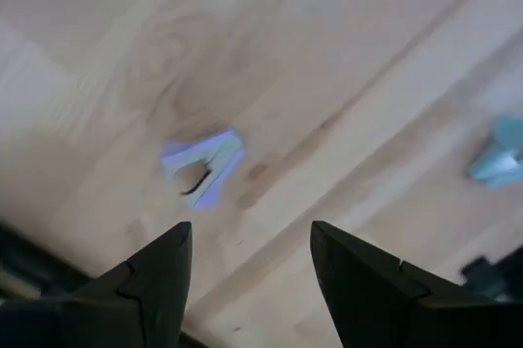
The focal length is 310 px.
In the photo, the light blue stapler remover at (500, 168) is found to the right of the gripper.
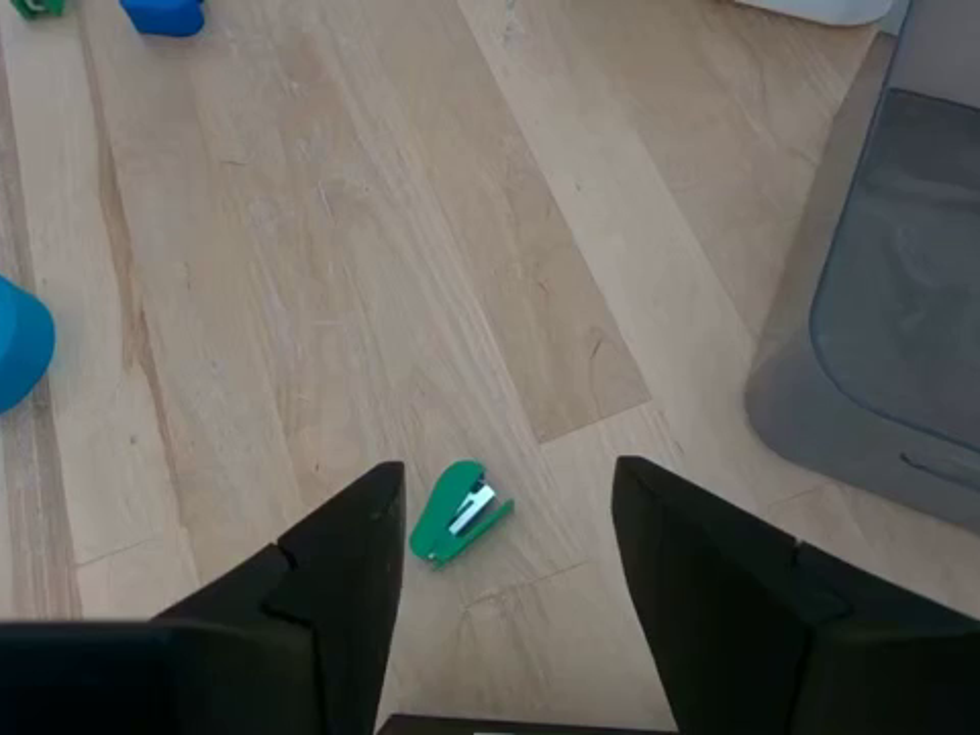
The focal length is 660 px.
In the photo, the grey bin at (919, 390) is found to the right of the gripper.
